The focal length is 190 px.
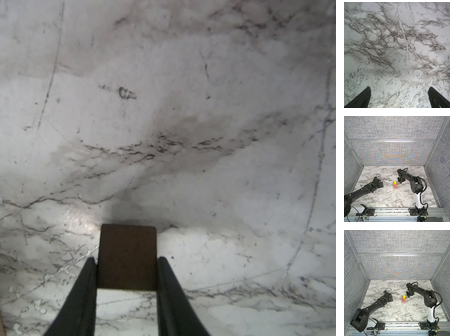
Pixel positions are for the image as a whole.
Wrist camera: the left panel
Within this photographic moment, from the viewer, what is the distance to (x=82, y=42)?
3.05 inches

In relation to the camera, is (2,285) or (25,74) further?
(2,285)

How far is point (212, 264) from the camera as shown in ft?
0.416

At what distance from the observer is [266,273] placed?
136 millimetres

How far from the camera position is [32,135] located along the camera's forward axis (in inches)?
3.30

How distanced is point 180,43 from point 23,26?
0.235 feet

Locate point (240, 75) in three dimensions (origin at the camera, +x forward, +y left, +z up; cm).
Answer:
(9.6, -3.3, 4.1)

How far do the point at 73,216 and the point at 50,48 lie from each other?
82 mm

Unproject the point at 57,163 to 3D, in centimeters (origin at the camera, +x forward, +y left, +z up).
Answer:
(9.0, 5.9, 0.2)

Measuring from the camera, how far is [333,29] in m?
0.099

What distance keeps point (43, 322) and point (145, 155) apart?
133mm

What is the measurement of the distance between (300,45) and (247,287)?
0.428ft

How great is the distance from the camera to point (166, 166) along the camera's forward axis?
10.2cm

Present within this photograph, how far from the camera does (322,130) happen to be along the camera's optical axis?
0.113 metres

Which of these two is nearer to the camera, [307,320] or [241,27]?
[241,27]

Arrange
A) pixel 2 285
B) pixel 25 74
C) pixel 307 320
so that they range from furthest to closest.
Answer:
pixel 307 320 > pixel 2 285 > pixel 25 74

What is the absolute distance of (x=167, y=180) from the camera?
0.105 m
